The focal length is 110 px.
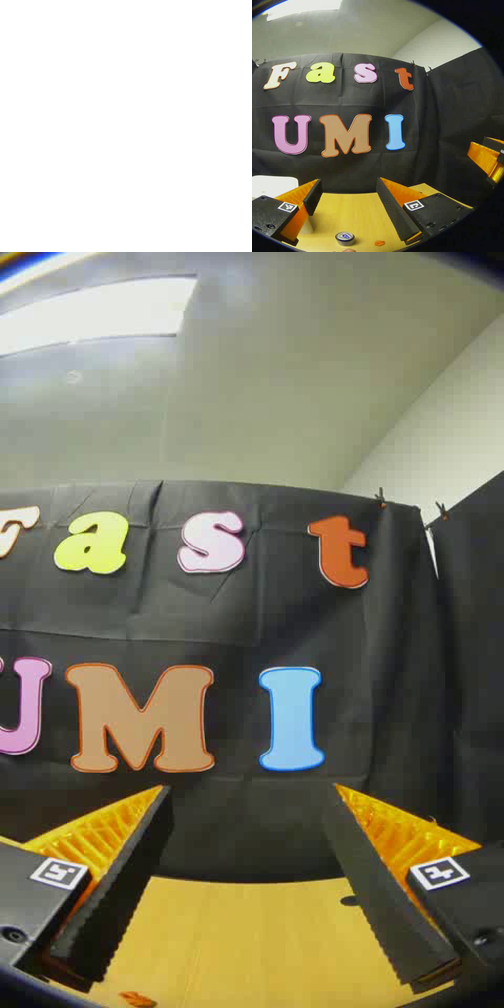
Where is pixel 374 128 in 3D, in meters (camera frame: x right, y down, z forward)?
(-0.023, 0.022, 0.714)

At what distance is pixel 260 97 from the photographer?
44.8 cm

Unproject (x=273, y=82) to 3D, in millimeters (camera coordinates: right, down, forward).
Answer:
(-780, -408, 503)

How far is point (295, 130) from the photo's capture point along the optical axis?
21.69 inches

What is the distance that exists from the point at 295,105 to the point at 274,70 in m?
0.51

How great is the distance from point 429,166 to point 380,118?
0.59 m

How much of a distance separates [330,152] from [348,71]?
685 millimetres

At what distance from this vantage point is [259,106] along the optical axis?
1.451ft

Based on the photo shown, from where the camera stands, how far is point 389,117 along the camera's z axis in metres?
0.73

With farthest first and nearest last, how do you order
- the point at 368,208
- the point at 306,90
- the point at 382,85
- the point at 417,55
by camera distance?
the point at 417,55 → the point at 382,85 → the point at 306,90 → the point at 368,208

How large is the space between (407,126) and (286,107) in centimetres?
85.2

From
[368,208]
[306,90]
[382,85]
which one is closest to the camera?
[368,208]

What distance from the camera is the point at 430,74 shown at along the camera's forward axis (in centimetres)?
86.8

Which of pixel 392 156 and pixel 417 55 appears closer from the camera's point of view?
pixel 392 156

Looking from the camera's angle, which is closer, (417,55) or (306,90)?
(306,90)

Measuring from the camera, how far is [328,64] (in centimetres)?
68.7

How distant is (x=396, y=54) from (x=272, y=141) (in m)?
2.38

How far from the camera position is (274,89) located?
1.659ft

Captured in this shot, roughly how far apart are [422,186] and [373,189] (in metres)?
0.37

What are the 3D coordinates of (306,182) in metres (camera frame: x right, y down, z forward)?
(-0.447, 0.446, 0.535)

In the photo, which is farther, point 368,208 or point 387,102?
point 387,102

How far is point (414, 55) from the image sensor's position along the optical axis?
4.190 feet

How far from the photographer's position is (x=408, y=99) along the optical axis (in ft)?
2.61
